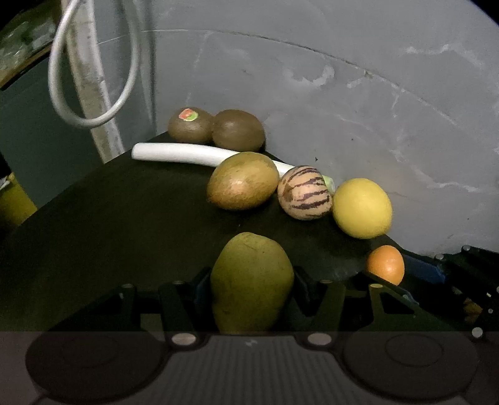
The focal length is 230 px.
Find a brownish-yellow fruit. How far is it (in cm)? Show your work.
Pixel: (245, 180)
Endpoints: (209, 180), (278, 180)
Size in pixels = 278 - 209 = 69 px
True size ≈ 6.2 cm
Distance = focal length · true size / size in pixels = 230 · 6.2 / 69 = 20.7 cm
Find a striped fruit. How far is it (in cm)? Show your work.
Pixel: (304, 196)
Endpoints: (292, 168), (313, 219)
Size in pixels = √((313 - 292)² + (219 - 168)²) = 55 px
True size ≈ 4.9 cm
Distance = focal length · true size / size in pixels = 230 · 4.9 / 55 = 20.5 cm
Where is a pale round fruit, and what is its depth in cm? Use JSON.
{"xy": [361, 204], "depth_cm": 18.2}
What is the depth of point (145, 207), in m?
0.221
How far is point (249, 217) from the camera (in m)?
0.223
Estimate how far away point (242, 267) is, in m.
0.124
